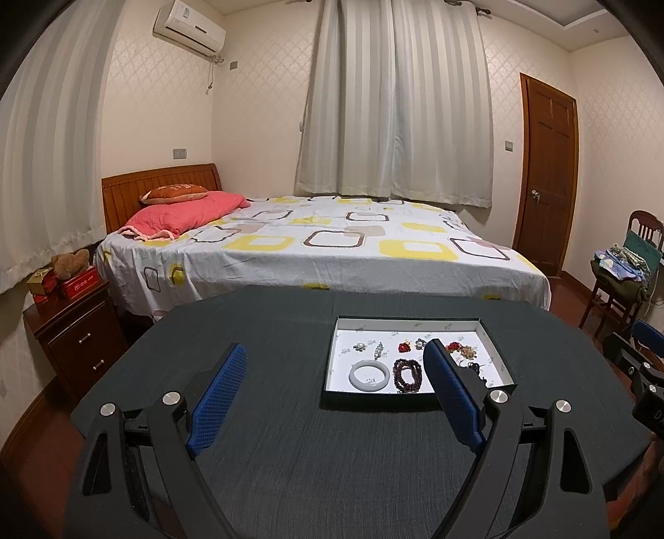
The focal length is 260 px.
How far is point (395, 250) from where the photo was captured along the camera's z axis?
81.8 cm

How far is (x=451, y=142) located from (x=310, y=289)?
1.784m

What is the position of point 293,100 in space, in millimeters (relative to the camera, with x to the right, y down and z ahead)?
(-360, -1533, 1802)

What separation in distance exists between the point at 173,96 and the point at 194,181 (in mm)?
799

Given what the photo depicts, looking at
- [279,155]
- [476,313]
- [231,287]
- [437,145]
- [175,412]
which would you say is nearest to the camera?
[175,412]

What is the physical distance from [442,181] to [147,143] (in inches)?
90.25

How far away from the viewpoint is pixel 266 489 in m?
0.224

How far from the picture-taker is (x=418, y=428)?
312mm

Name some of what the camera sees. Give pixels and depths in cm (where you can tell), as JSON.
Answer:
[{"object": "nightstand", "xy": [75, 332]}, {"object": "bed", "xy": [316, 249], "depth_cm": 85.7}, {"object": "dark table", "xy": [257, 435], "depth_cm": 30.1}, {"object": "white jade bangle", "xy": [370, 375]}, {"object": "white floor", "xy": [415, 328], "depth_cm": 52.8}, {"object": "dark red bead bracelet", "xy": [408, 374]}]

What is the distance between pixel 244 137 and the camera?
197.1 centimetres

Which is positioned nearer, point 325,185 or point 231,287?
point 231,287

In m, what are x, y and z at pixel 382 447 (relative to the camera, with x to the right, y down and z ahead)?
(0.066, 0.233, 0.289)

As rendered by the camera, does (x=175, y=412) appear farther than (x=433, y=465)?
No

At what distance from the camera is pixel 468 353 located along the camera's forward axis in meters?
0.448

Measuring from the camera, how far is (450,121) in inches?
63.84

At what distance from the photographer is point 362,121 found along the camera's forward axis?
1.738 meters

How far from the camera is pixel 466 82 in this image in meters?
1.453

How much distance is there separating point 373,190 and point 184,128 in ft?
5.581
